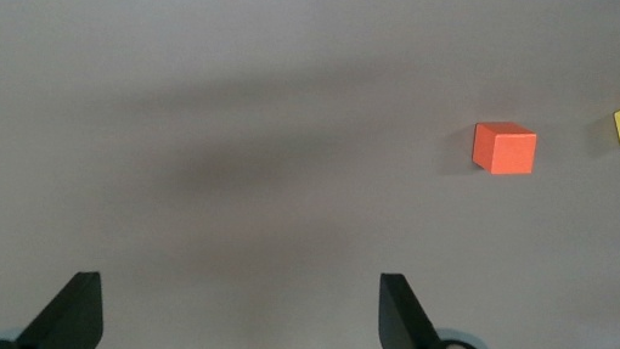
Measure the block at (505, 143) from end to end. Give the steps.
True size ≈ 6.4 cm
Edges: (505, 122), (505, 174)
Apparent size = 174 − 122 = 52 px
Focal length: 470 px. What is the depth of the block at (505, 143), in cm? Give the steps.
Depth = focal length × true size ÷ apparent size = 470 × 6.4 ÷ 52 = 57.8 cm
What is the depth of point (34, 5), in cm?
50.8
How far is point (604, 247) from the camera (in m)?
0.635
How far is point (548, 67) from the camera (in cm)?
56.8
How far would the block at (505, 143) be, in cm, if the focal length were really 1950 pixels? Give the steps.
Depth = focal length × true size ÷ apparent size = 1950 × 6.4 ÷ 52 = 240.0 cm
